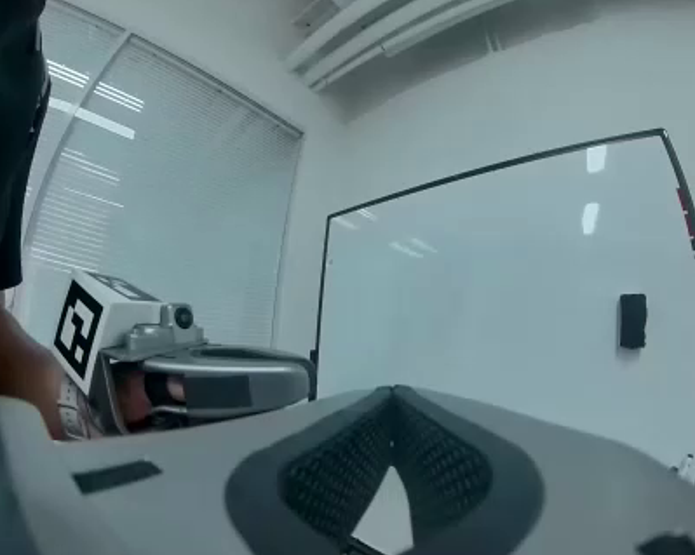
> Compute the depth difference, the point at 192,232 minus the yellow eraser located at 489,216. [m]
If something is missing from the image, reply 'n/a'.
n/a
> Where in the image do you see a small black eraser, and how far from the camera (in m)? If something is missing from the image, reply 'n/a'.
633,320, 0.358 m
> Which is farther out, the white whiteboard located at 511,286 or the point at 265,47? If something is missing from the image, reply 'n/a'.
The point at 265,47.
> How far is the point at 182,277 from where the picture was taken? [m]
1.118 m.
